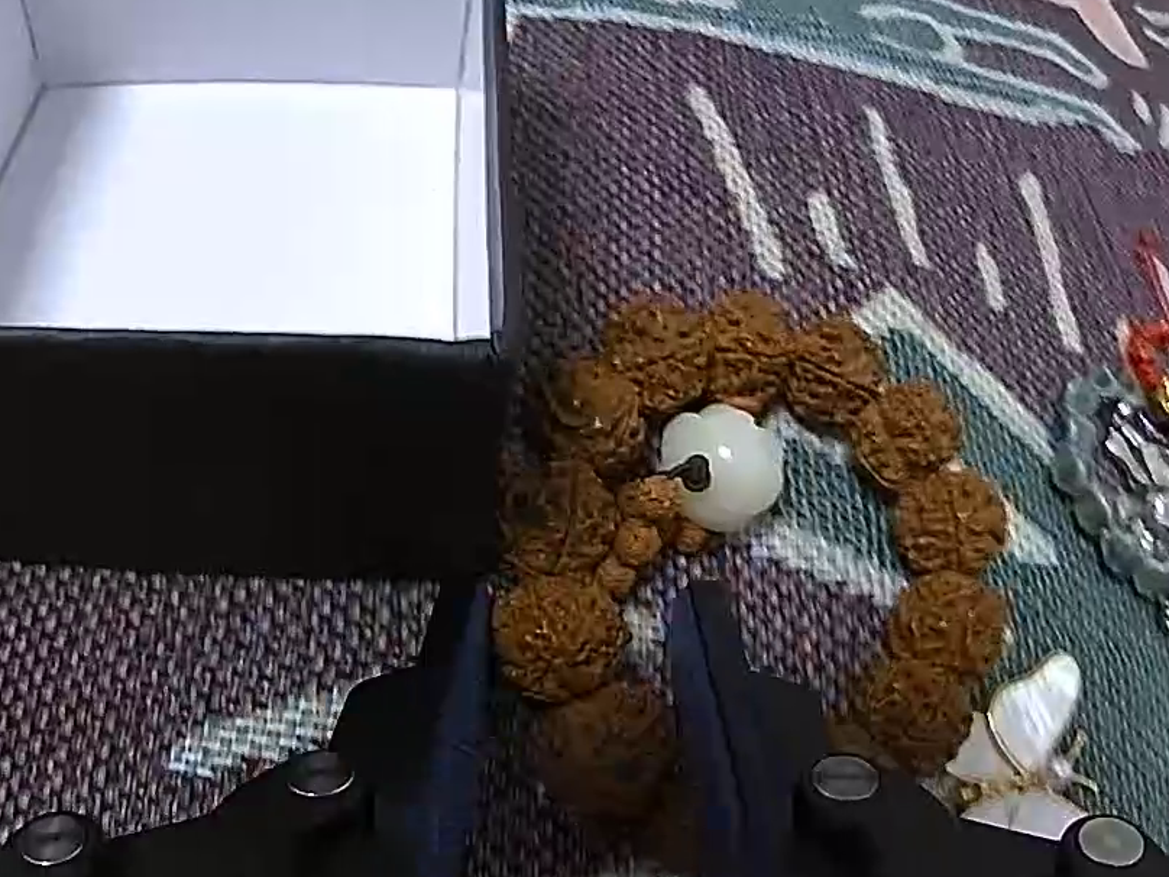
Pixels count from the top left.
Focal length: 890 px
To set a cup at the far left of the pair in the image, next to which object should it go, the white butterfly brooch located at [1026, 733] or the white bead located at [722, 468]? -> the white bead
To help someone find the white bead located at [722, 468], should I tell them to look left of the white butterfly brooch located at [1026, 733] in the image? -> yes
